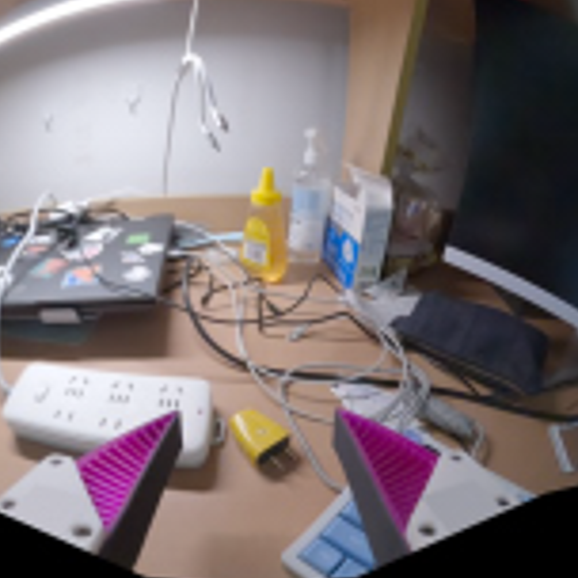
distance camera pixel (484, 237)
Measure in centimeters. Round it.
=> Depth: 31 centimeters.
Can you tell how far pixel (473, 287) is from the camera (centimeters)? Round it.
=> Estimated at 50 centimeters.
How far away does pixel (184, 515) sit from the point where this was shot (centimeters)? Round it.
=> Pixel (184, 515) sits about 18 centimeters away.
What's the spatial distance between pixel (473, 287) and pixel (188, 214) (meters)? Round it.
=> Around 0.50 meters, point to point.
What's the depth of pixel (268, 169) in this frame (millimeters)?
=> Around 403 millimeters.
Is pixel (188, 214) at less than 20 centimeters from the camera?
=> No
